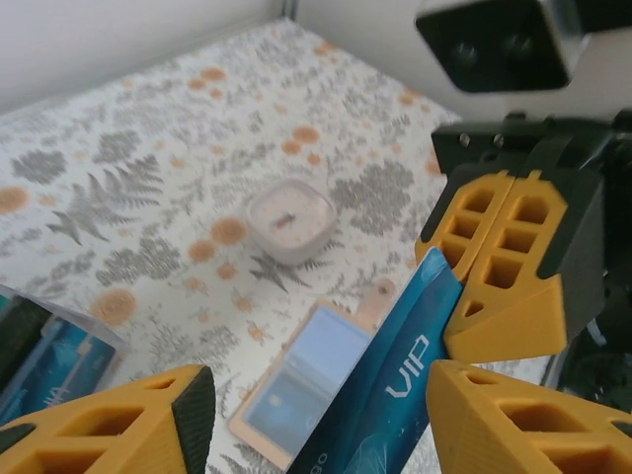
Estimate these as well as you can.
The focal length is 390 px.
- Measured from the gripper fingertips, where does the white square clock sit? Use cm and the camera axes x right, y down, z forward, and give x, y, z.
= (-2.6, -5.7, 35.3)
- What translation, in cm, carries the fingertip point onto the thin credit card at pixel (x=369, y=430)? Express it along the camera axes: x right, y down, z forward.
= (1.5, 2.1, 1.9)
